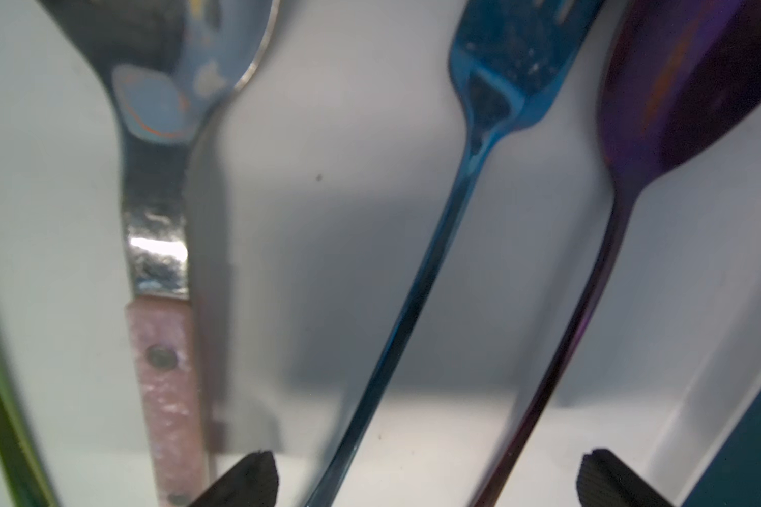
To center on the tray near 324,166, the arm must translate left.
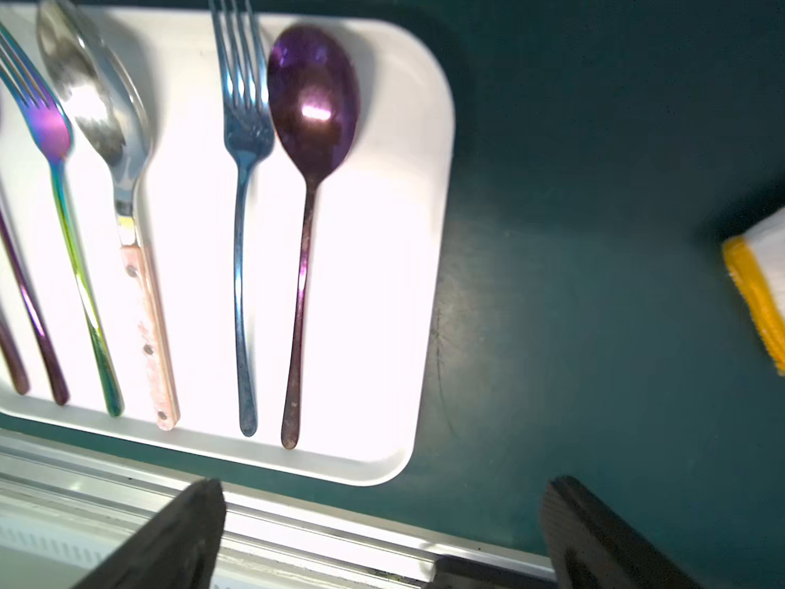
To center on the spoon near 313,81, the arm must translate left.
